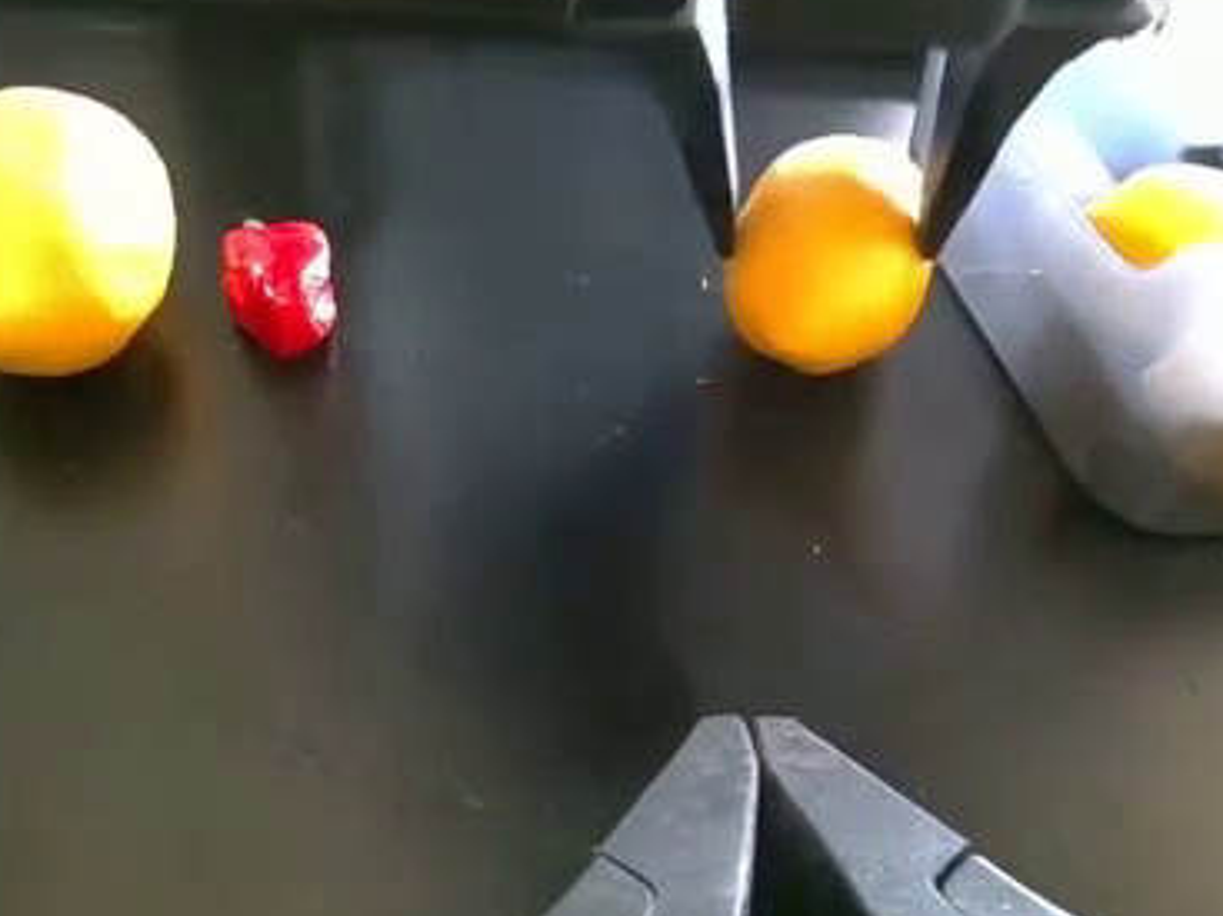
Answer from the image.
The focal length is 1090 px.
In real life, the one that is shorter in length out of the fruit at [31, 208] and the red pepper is the red pepper.
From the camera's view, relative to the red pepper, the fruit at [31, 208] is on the left.
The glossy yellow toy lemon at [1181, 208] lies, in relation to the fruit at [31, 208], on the right side of it in the image.
